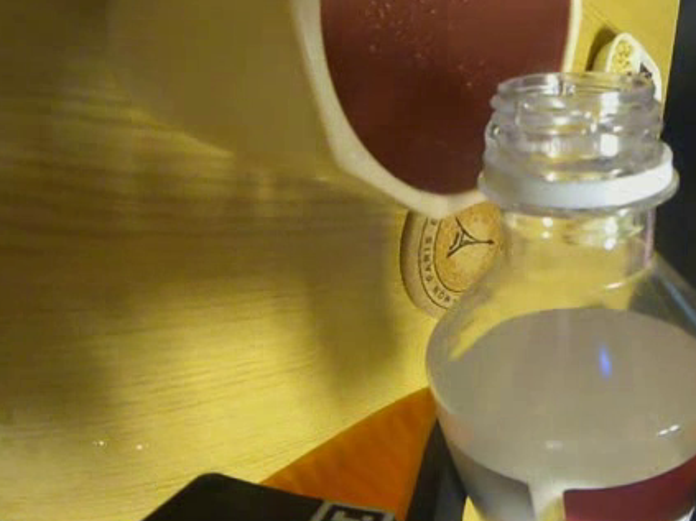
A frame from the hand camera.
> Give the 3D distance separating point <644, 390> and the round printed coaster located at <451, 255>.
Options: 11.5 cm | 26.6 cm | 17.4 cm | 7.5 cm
17.4 cm
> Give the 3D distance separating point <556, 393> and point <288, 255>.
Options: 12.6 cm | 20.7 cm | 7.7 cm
12.6 cm
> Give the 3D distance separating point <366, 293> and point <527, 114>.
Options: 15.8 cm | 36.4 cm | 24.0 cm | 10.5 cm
15.8 cm
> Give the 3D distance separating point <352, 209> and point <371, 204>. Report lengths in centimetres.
1.0 cm
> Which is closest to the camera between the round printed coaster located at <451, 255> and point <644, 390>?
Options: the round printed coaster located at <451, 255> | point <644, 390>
point <644, 390>
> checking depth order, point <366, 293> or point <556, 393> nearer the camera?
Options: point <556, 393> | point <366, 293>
point <556, 393>
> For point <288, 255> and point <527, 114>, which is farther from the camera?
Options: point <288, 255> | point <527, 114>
point <288, 255>
